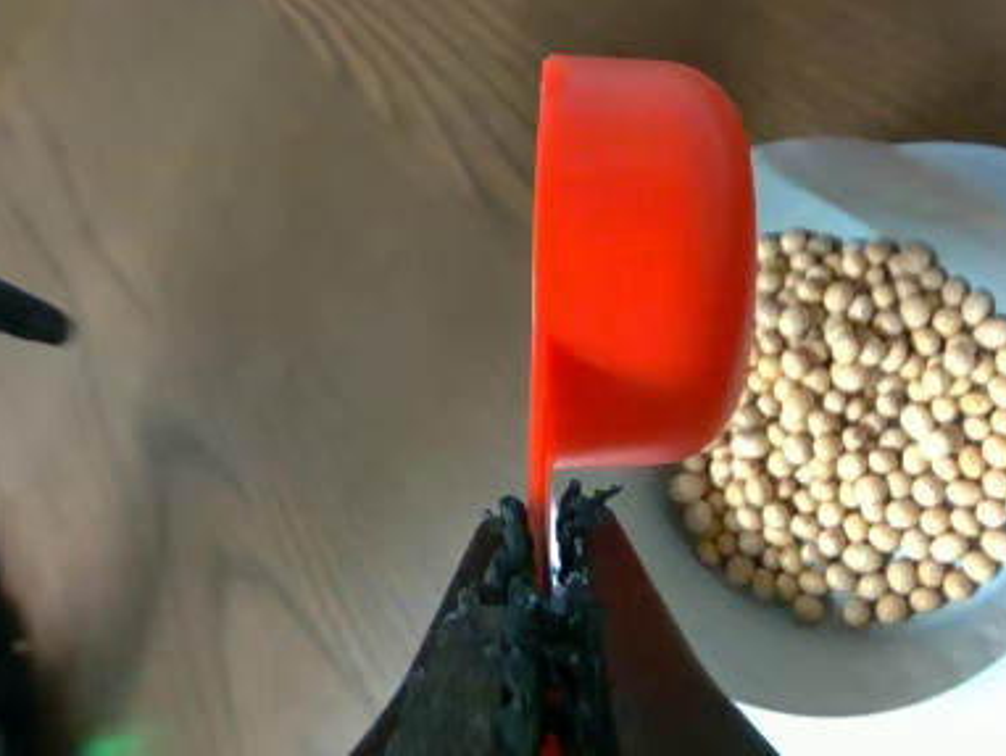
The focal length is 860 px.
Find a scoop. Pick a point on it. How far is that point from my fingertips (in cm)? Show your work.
Where the fingertips would meet: at (521, 591), depth: about 9.5 cm
Scoop: at (646, 177), depth: about 9.1 cm
Forward = object depth - fingertip depth = 9.1 - 9.5 = -0.4 cm
Right of the fingertips: about 1.3 cm
Down from the fingertips: about -4.5 cm
Straight-line distance = sqrt(forward^2 + right^2 + down^2) = sqrt((-0.4)^2 + 1.3^2 + (-4.5)^2) = 4.7 cm
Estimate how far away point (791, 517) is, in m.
0.208
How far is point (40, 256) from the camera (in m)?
0.612
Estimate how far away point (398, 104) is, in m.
0.414
